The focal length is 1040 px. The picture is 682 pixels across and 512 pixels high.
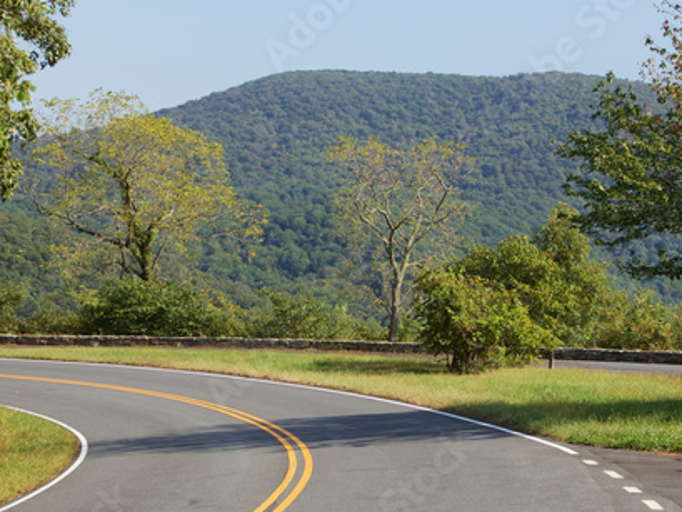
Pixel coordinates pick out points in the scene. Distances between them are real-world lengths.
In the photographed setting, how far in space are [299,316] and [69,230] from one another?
1391 cm

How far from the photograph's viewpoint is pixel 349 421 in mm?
23013

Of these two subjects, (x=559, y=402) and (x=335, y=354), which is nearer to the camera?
(x=559, y=402)

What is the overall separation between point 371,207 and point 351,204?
1.20 m

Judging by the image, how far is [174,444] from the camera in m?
19.9

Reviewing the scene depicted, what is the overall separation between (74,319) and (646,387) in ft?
126

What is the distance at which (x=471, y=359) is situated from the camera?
1424 inches

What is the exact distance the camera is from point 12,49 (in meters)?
16.5

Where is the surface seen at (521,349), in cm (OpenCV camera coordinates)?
(629, 326, 3555)

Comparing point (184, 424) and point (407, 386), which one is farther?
point (407, 386)

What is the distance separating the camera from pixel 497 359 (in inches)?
1443

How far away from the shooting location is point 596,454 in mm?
16727

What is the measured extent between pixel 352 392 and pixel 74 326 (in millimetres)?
30516

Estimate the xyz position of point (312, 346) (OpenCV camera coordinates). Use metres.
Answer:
(-1.26, 4.30, 49.41)

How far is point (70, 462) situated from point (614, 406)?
1161 centimetres

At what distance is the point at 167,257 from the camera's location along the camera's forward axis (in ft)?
231

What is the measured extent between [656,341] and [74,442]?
29546 millimetres

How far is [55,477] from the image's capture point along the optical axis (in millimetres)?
16577

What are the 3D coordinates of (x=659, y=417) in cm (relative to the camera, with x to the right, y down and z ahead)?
(646, 328, 2033)

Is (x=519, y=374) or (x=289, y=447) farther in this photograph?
(x=519, y=374)

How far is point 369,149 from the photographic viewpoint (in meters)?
61.8

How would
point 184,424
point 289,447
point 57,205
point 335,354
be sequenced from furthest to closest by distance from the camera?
point 57,205
point 335,354
point 184,424
point 289,447

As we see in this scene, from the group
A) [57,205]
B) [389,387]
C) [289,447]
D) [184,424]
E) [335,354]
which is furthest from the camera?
[57,205]
